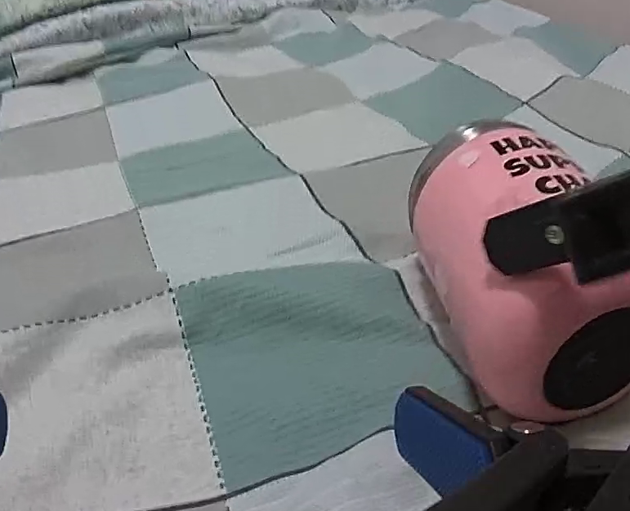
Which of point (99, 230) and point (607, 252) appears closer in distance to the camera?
point (607, 252)

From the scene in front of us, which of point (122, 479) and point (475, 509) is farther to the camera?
point (122, 479)

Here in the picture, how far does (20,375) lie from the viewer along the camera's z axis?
234 millimetres

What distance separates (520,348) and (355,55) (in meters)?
0.451

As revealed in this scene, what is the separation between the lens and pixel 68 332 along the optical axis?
257 mm

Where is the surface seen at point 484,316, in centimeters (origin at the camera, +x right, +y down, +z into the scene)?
(5.7, 2.0, 19.9)

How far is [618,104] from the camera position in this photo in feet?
1.400

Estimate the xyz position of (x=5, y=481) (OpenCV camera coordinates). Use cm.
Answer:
(-11.0, 8.4, 19.1)

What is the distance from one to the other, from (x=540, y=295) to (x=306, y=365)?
0.100m

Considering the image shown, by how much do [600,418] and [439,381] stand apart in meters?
0.066

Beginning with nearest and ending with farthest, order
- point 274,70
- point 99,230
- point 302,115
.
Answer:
1. point 99,230
2. point 302,115
3. point 274,70

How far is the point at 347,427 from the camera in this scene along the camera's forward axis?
0.216m

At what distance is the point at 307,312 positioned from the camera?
26.7cm

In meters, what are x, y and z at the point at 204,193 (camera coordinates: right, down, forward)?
(-0.067, -0.038, 0.370)

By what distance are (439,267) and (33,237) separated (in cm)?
23.0

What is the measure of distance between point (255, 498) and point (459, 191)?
13.6 cm

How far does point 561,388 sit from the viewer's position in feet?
0.638

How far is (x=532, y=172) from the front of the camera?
219 mm

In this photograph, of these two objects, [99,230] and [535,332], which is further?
[99,230]

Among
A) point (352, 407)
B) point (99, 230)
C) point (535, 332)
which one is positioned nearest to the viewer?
point (535, 332)

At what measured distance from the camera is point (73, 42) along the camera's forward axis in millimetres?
624

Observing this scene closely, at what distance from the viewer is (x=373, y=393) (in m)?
0.229
